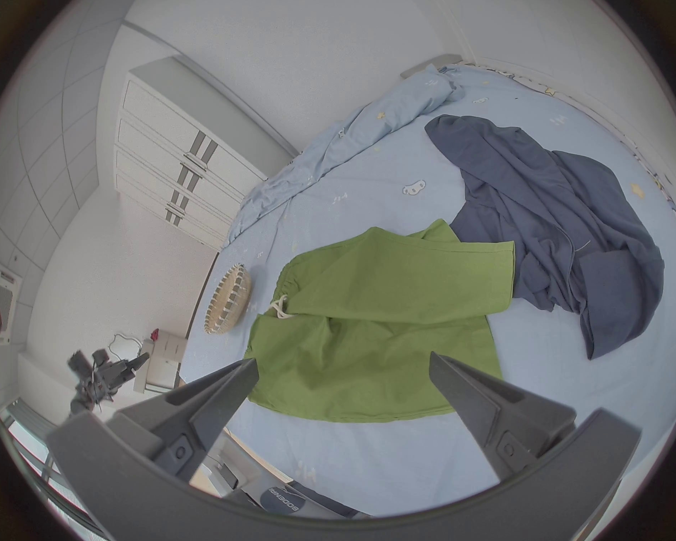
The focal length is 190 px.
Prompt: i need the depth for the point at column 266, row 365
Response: 35.2 cm

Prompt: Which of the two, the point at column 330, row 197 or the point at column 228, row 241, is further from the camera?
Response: the point at column 228, row 241

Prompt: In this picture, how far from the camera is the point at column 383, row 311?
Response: 25.2 cm

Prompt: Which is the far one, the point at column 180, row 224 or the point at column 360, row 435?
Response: the point at column 180, row 224

